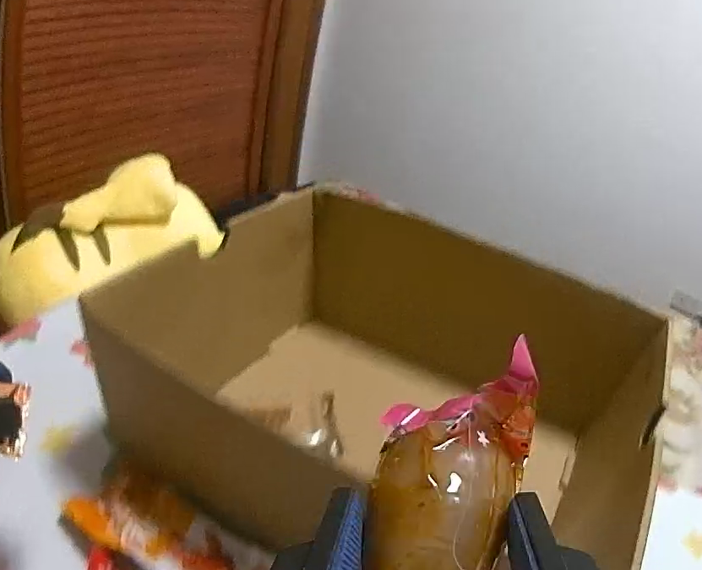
Q: Is the camera more than 100cm away from point <32, 289>? (yes/no)
A: no
Q: Estimate the camera's range to point <412, 153>. Measure in centimeters. A rough figure will do. Number only.
A: 221
Q: Which is closest to the camera between point <129, 493> and point <216, 169>?
A: point <129, 493>
Q: How far from the camera would you say point <206, 143> is in centimeters? A rough figure will do. Number only.
A: 119
Q: camera to point <670, 99> longer than camera to point <525, 225>? (yes/no)
A: no
Q: How far is point <129, 493> away from point <670, 99> in centimeters? A rough figure will do. Number only.
A: 199
